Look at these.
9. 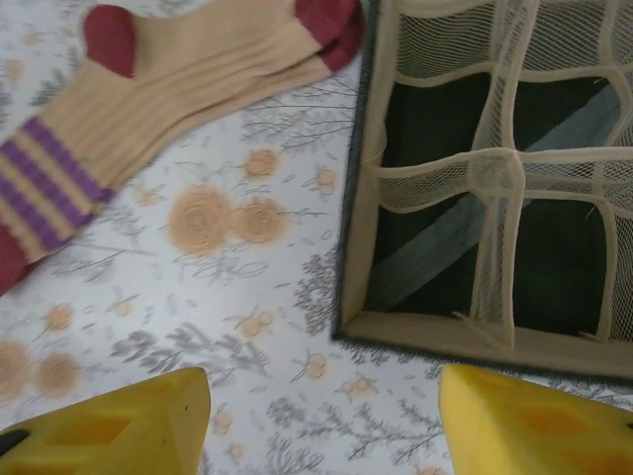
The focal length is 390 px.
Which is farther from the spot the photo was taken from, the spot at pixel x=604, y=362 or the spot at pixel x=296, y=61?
spot at pixel x=296, y=61

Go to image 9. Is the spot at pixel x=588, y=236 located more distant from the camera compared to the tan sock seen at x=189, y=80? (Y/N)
N

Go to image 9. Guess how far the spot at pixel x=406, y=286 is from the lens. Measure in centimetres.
23

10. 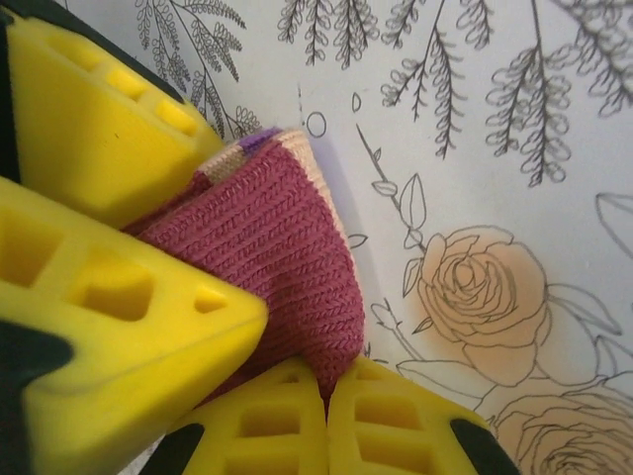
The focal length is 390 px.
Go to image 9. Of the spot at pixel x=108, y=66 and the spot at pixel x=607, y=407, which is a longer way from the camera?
spot at pixel x=108, y=66

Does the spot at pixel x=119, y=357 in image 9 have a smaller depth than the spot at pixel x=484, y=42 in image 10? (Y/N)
N

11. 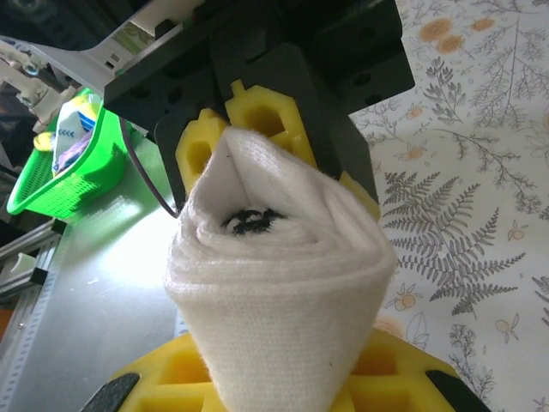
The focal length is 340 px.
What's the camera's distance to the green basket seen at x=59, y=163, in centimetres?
70

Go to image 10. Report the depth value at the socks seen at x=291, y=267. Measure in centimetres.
8

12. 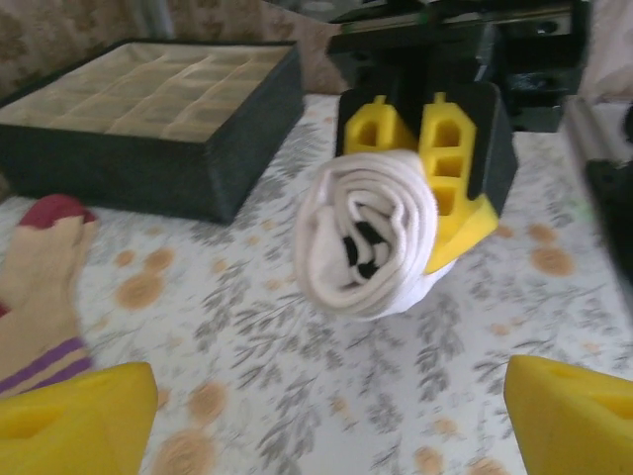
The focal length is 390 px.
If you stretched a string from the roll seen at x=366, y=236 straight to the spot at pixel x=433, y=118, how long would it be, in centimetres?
5

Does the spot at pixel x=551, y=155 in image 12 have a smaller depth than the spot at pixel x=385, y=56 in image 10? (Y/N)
N

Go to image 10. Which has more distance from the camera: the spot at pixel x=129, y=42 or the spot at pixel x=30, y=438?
spot at pixel x=129, y=42

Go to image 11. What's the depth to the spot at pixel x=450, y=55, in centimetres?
39

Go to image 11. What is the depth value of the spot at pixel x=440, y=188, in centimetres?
32

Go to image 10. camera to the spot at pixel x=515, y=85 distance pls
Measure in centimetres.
7

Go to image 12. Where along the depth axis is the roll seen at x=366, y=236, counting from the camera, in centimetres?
13

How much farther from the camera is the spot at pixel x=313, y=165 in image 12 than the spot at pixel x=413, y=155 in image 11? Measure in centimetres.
17

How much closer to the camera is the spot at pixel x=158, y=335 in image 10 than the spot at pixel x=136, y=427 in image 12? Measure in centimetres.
3

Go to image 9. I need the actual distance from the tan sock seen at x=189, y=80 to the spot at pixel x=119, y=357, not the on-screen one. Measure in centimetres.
19

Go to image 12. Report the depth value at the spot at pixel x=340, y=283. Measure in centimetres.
13

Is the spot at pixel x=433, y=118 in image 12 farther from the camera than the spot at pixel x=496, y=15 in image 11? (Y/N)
N

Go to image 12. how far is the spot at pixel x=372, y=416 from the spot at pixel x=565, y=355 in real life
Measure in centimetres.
16

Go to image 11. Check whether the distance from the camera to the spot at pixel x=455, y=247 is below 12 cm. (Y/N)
N

